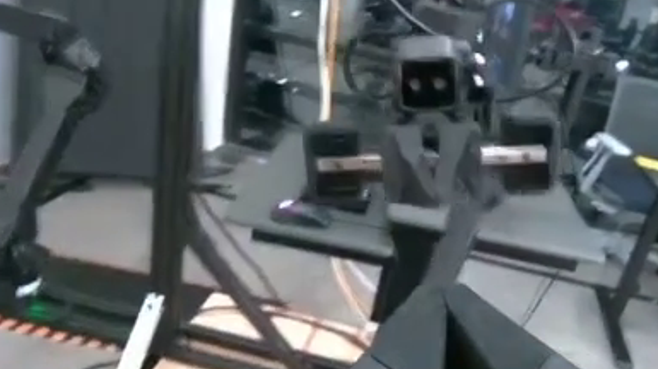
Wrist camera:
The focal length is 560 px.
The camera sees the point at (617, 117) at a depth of 129 in.
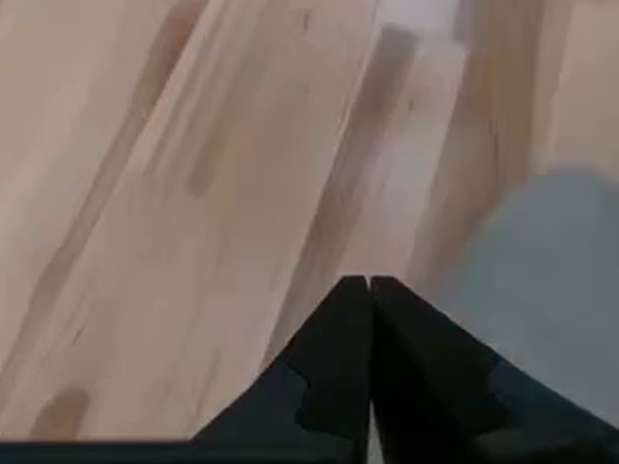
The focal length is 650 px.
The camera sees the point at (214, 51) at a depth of 12 in.
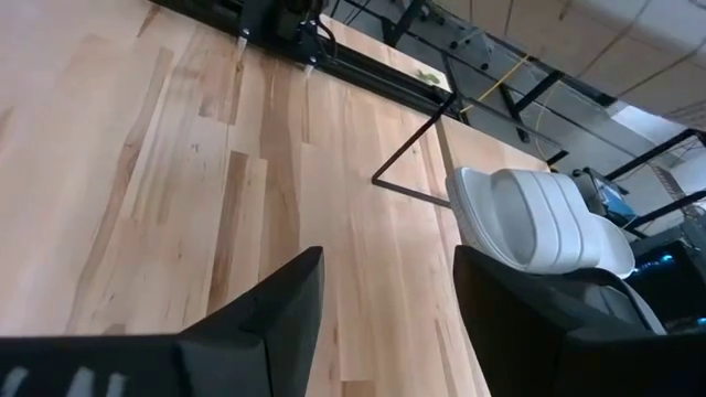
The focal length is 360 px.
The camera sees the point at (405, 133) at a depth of 25 in.
